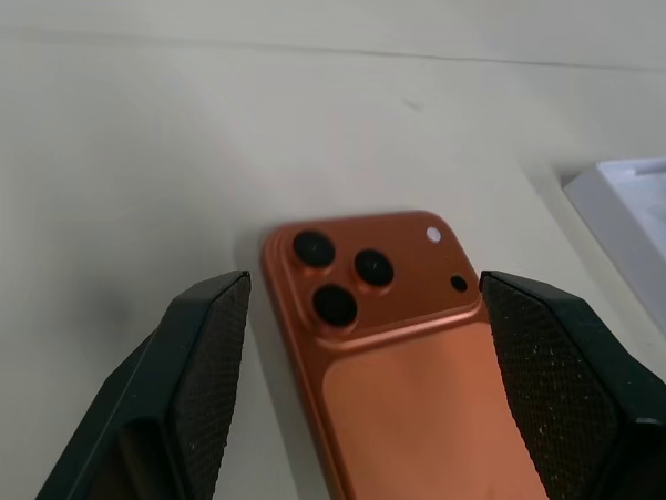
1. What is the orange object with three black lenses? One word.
Phone
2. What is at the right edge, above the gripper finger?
It looks like part of an open white box or tray.
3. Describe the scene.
An orange phone lies back side up on a pale surface, between two dark gripper fingers. Part of a white box or tray shows at the right edge.
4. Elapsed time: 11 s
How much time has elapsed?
11 seconds have elapsed.
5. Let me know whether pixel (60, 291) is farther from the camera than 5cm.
yes
